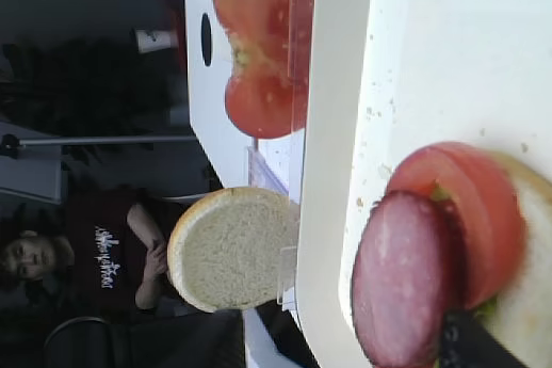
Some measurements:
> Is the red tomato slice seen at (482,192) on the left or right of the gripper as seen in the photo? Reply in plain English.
The red tomato slice seen at (482,192) is positioned to the gripper's right.
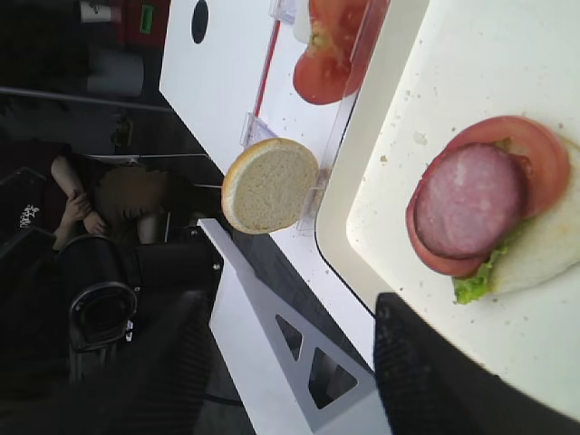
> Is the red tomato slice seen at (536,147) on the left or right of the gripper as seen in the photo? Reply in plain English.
The red tomato slice seen at (536,147) is positioned to the gripper's right.
